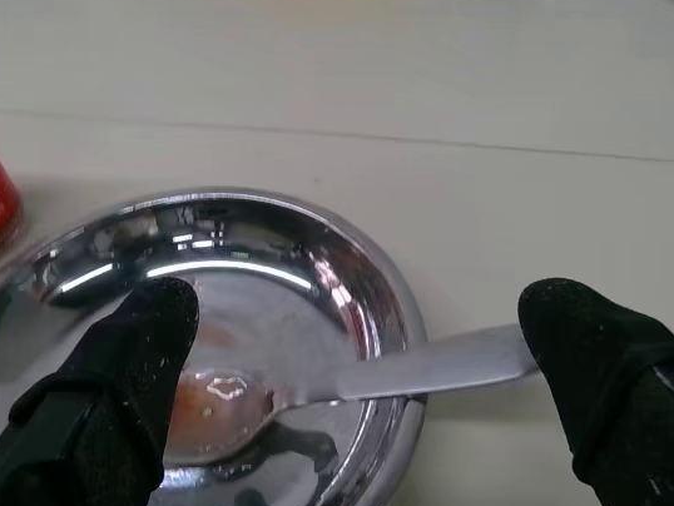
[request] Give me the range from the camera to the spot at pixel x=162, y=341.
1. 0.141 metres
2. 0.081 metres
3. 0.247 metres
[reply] 2
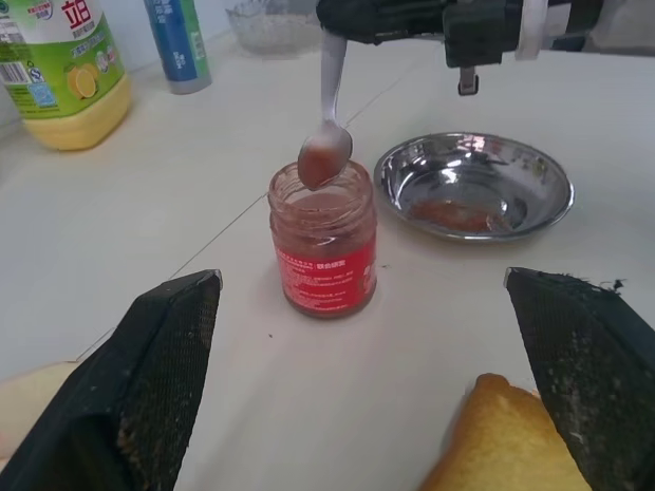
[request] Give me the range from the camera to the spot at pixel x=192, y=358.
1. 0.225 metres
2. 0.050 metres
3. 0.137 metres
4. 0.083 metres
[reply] 4
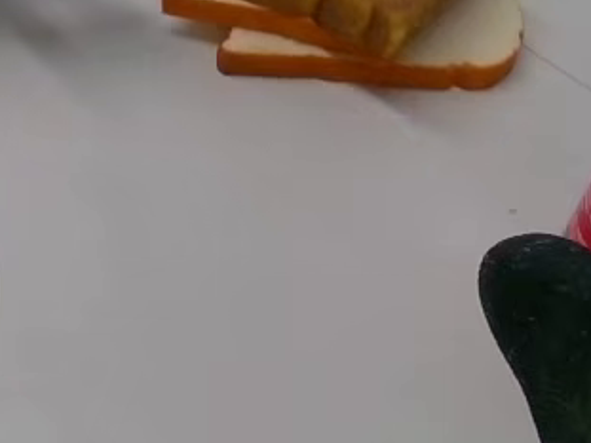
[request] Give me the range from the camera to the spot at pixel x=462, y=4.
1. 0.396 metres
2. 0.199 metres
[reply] 1
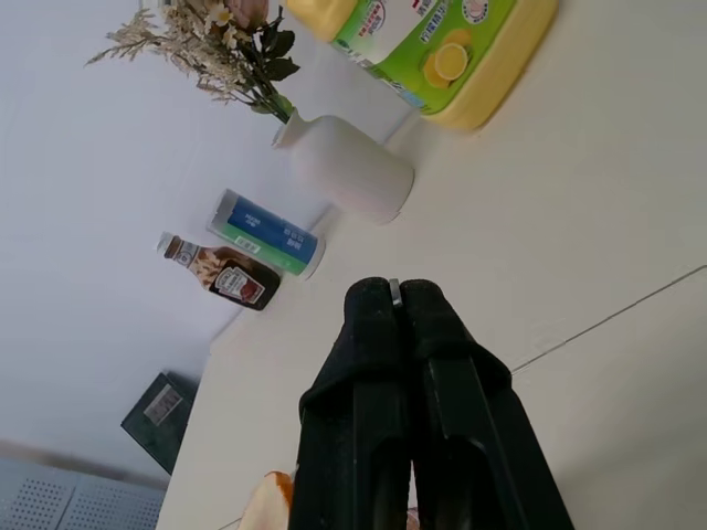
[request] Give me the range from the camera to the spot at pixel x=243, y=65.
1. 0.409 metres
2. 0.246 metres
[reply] 1
